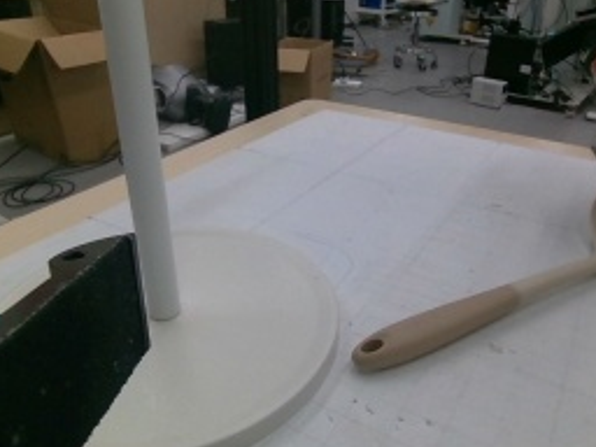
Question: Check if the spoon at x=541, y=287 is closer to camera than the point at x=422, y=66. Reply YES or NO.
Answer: YES

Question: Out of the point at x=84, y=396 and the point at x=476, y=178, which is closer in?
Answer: the point at x=84, y=396

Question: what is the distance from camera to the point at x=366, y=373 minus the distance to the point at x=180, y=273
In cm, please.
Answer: -7.0cm

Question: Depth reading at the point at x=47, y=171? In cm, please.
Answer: 231.3cm

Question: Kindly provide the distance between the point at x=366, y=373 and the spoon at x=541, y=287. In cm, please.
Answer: 14.2cm

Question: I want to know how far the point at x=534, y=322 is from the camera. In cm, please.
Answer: 32.3cm

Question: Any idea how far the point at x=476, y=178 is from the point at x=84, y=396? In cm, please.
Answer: 53.1cm

